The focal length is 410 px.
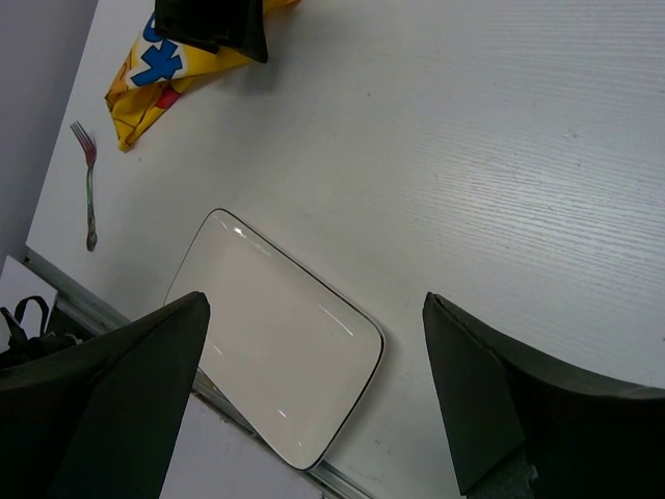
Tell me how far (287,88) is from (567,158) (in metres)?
0.295

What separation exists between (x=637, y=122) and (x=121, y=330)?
1.138ft

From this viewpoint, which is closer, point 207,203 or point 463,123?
point 463,123

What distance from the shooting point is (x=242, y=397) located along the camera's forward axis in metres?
0.417

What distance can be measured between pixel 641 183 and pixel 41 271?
818 mm

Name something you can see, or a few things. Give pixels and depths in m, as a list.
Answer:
- plate [282, 344]: 0.417 m
- mat [140, 87]: 0.524 m
- fork [89, 187]: 0.634 m

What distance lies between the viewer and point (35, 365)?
0.262ft

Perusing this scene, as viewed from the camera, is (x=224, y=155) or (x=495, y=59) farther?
(x=224, y=155)

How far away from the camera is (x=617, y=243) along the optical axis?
0.933ft

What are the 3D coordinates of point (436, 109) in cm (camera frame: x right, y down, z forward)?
(9.3, -13.1, 36.3)

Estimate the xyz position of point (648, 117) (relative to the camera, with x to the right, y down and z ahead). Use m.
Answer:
(0.223, -0.097, 0.283)

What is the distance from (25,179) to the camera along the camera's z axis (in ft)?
2.361

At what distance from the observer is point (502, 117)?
33.3 cm

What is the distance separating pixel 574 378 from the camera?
73 mm

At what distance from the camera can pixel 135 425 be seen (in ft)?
0.310

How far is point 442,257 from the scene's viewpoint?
0.346 meters

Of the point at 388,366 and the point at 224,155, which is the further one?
the point at 224,155

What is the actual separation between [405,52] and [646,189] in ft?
0.769
